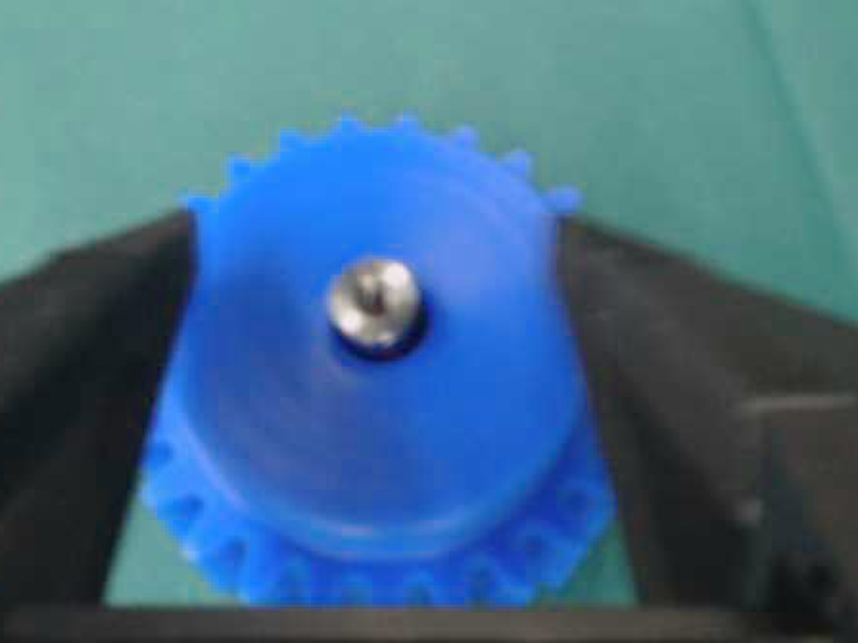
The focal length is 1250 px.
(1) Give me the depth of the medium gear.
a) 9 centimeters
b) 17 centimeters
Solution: b)
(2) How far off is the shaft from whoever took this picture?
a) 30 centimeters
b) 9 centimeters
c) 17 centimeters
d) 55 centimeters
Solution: c)
